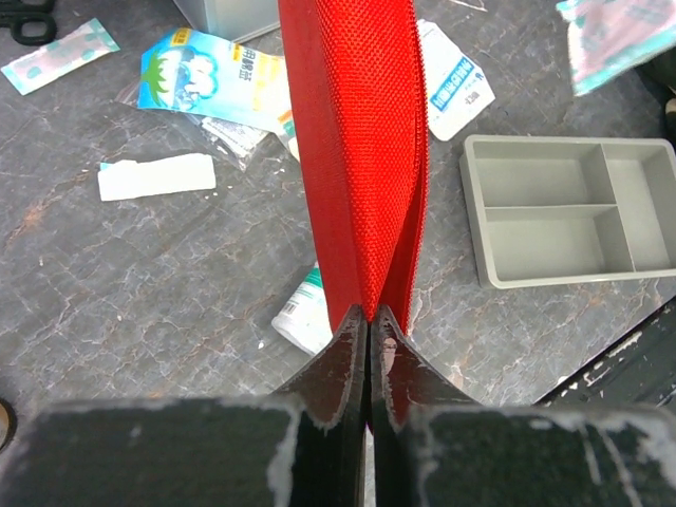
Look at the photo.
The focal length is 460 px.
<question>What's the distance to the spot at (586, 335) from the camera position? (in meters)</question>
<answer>About 0.408 m.</answer>
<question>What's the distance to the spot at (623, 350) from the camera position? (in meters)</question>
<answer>About 0.409 m.</answer>
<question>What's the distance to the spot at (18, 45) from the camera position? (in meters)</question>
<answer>About 0.404 m.</answer>
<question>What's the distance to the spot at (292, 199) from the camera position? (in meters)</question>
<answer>About 0.402 m.</answer>
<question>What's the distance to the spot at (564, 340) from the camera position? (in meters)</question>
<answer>About 0.403 m.</answer>
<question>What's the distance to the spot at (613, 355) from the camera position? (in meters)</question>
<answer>About 0.407 m.</answer>
